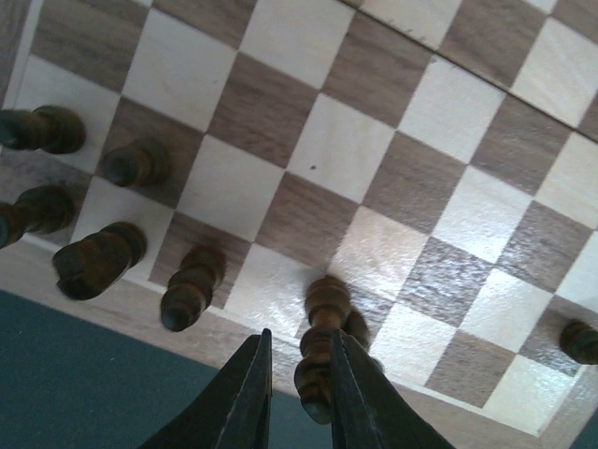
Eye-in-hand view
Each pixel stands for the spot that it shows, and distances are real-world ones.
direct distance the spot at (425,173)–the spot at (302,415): 12.9 centimetres
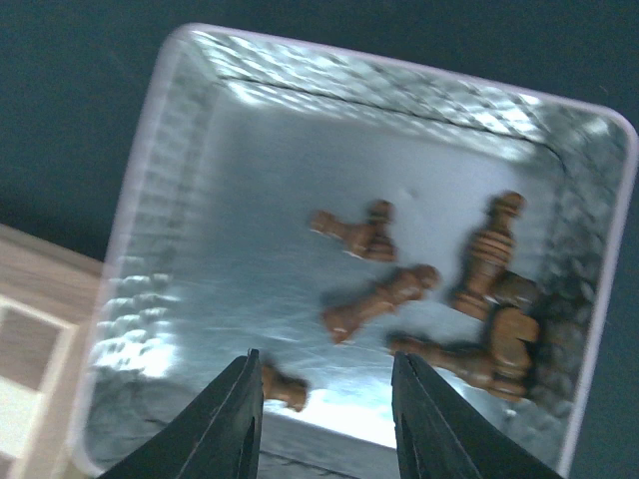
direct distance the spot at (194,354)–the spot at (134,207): 8.0 centimetres
